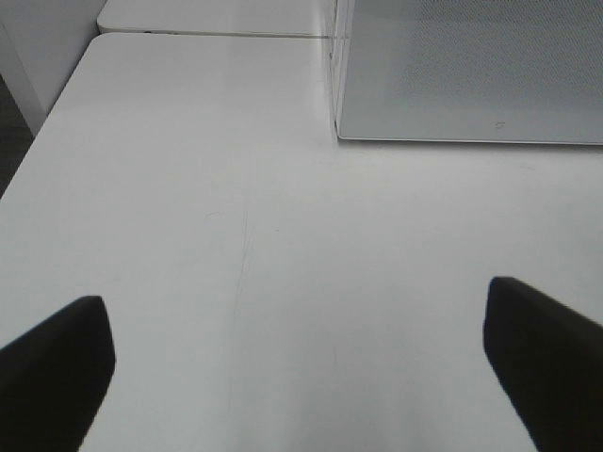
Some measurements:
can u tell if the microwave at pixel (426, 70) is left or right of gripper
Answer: Looks like right.
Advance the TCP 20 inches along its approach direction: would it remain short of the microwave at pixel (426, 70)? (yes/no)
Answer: no
